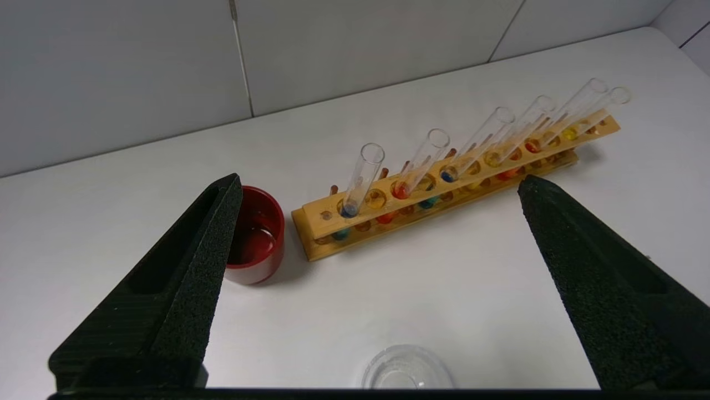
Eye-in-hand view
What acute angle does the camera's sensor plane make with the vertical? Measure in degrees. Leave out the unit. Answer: 62
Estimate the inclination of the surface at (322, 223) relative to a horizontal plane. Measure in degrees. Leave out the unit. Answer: 4
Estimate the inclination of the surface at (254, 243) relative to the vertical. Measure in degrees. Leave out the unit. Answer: 84
